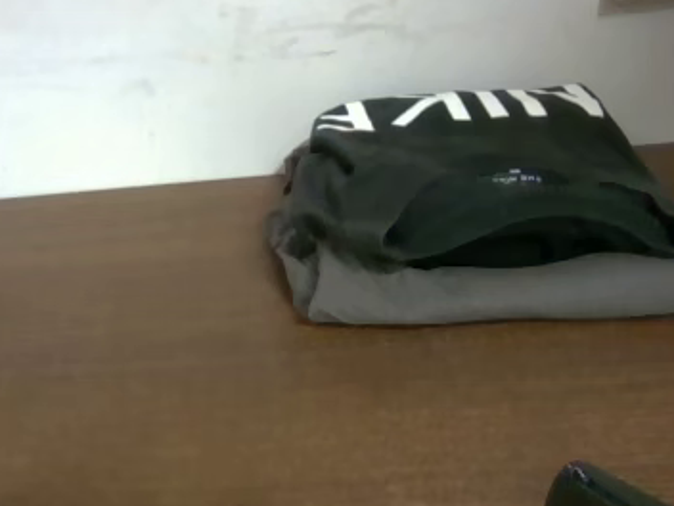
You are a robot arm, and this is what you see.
- To put the cloth at (x=460, y=179) where the grey garment at (x=596, y=286) is, should it go right or left in the photo? Return JSON.
- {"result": "right"}
- In the image, does the cloth at (x=460, y=179) appear up or down from the grey garment at (x=596, y=286)? Return JSON.
- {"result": "up"}
